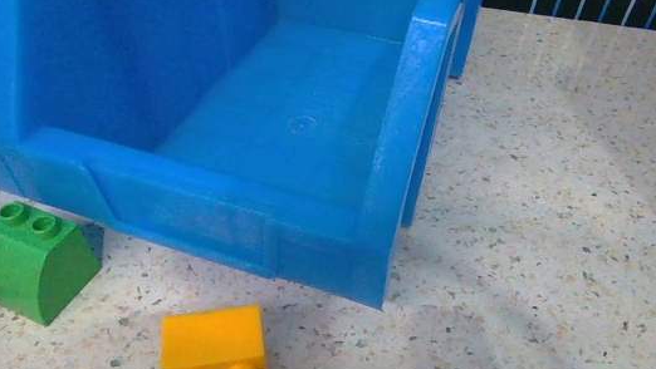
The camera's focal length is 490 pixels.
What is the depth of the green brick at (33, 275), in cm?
19.0
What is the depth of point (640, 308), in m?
0.202
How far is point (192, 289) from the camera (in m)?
0.203
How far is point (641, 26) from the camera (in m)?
0.399
